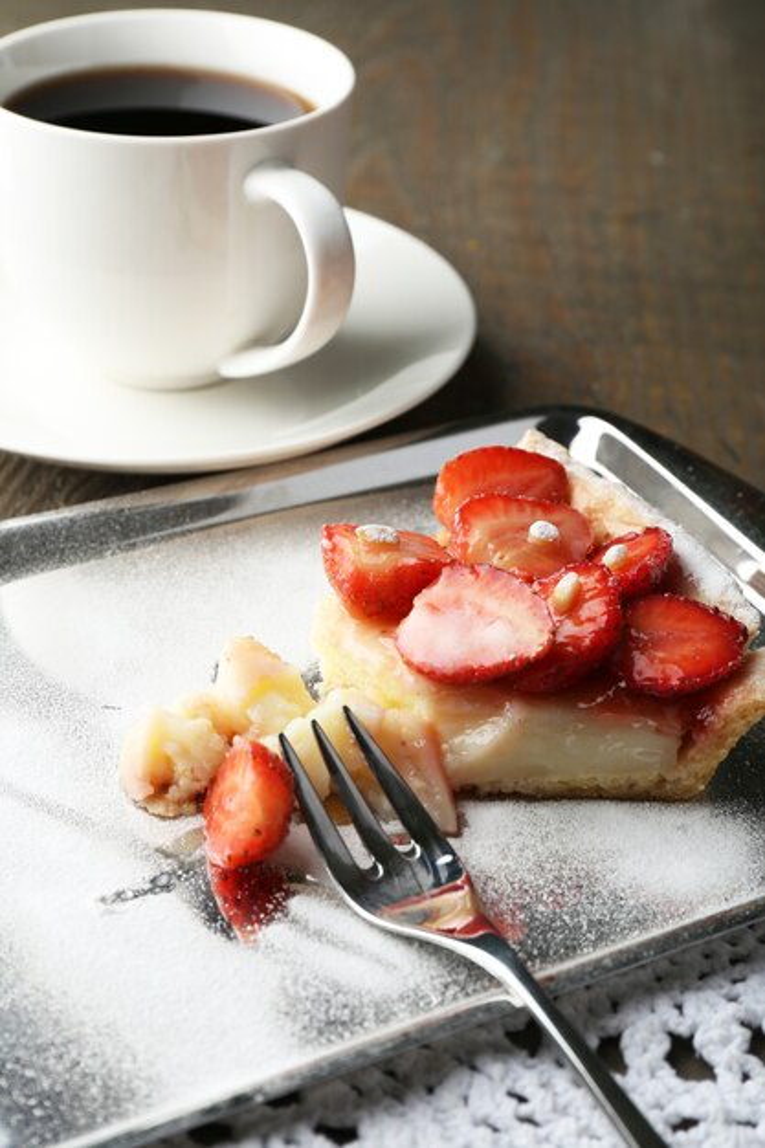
distance from camera to the coffee cup handle at (320, 263) in inches?

22.2 inches

I want to know how far the fork tine at (321, 822) is from the camera. (in inches)

17.7 inches

Less than 10 inches from the camera: is that where the glazed strawberry at (474, 626) is? Yes or no?

no

depth check: point (749, 329) vs point (503, 578), which is farther

point (749, 329)

Compute the depth of point (312, 798) in camera coordinates. (in inches)

17.8 inches

distance camera point (663, 750)
(in inches)

18.7 inches

